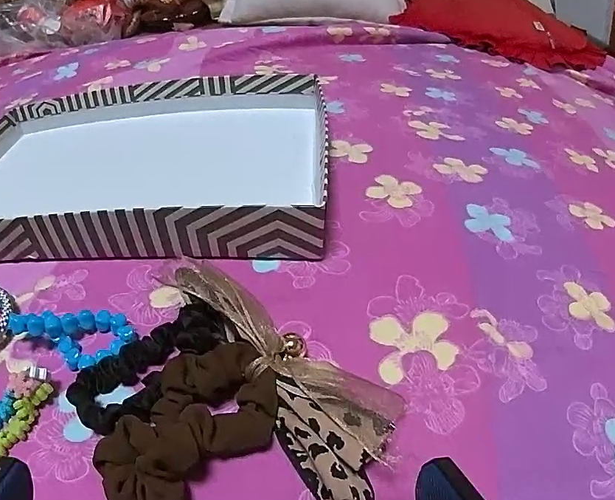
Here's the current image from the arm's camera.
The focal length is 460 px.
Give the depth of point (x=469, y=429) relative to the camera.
17.9 cm
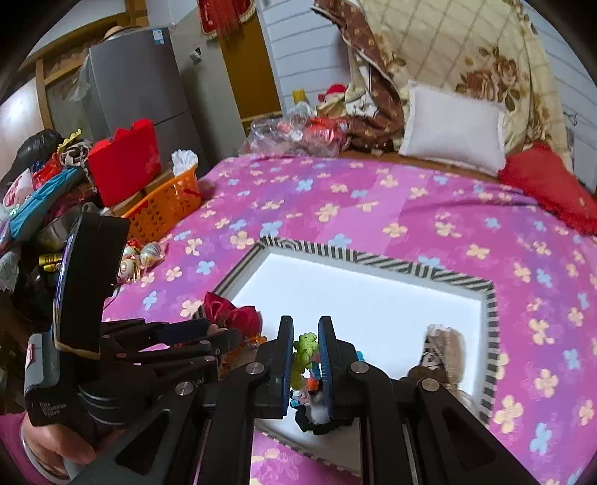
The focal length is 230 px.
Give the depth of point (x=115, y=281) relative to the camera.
8.1 cm
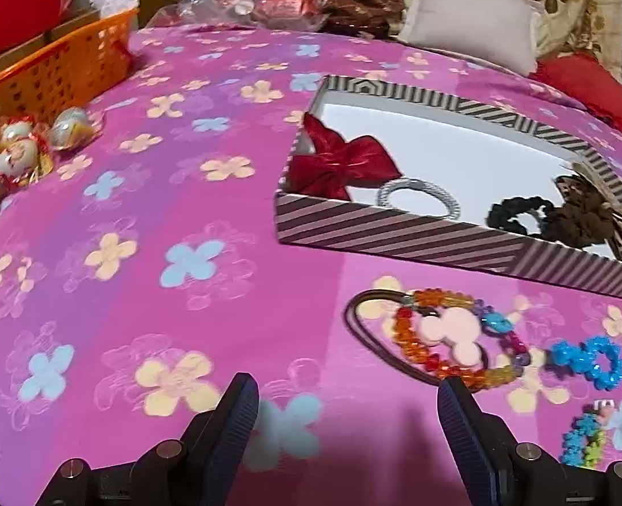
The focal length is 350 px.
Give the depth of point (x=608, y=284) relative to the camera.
18.8 cm
